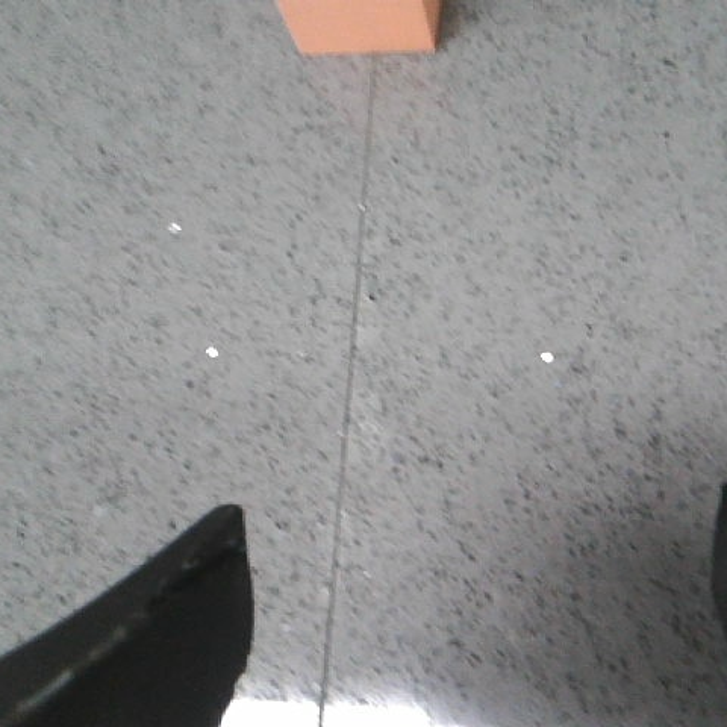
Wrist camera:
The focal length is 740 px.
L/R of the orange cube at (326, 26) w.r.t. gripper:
left
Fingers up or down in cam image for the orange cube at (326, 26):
up
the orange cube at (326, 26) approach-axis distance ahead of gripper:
24.4cm
